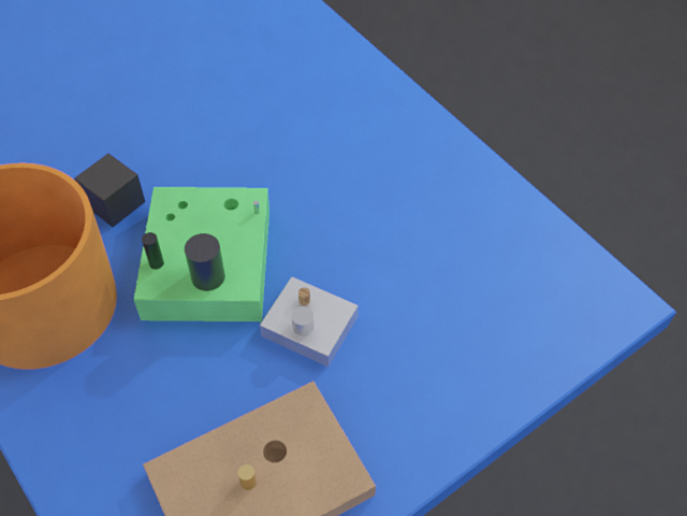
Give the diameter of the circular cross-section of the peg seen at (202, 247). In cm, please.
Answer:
3.0 centimetres
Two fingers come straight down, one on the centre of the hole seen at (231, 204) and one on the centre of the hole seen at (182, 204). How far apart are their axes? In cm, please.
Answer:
4.5 centimetres
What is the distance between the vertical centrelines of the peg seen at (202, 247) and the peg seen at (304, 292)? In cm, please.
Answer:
8.5 centimetres
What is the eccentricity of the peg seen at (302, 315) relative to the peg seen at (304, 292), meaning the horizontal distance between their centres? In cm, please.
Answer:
2.6 centimetres
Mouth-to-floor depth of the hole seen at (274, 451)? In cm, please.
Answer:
1.7 centimetres
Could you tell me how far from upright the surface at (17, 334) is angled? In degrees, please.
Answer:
2 degrees
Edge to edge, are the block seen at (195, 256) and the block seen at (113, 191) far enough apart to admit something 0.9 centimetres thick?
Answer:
yep
